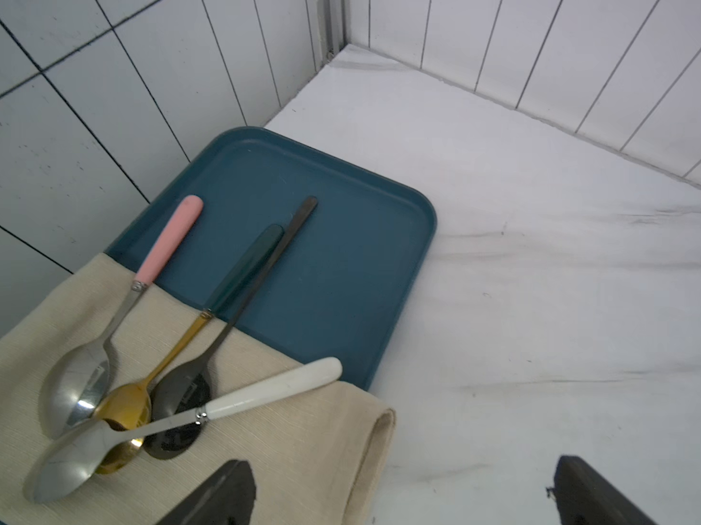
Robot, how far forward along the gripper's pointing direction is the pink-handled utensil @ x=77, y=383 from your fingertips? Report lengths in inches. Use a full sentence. Measured along the approach axis, the fingertips are short of the pink-handled utensil @ x=77, y=383 by 3.8 inches.
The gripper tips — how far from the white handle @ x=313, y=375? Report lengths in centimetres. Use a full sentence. From the fingertips, the distance to the white handle @ x=313, y=375 comes to 14.0 centimetres.
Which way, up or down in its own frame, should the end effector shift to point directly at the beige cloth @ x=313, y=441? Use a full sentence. In the gripper frame, the vertical direction toward the beige cloth @ x=313, y=441 is down.
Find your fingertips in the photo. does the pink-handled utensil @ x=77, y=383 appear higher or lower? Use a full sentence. In the photo, the pink-handled utensil @ x=77, y=383 appears higher than the fingertips.
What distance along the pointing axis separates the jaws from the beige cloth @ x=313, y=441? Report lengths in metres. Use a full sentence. The beige cloth @ x=313, y=441 lies ahead of the gripper tips, along the gripper axis, by 0.084 metres.
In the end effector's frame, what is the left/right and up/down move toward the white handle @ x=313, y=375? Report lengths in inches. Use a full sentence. Aligning the claw with the white handle @ x=313, y=375 in the gripper frame takes 2.1 inches left and 2.6 inches down.
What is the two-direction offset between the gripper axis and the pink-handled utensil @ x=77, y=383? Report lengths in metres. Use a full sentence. The in-plane displacement from the gripper axis to the pink-handled utensil @ x=77, y=383 amounts to 0.201 metres left and 0.057 metres down.
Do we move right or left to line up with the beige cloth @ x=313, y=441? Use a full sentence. Aligning the TCP with the beige cloth @ x=313, y=441 requires a shift to the left.
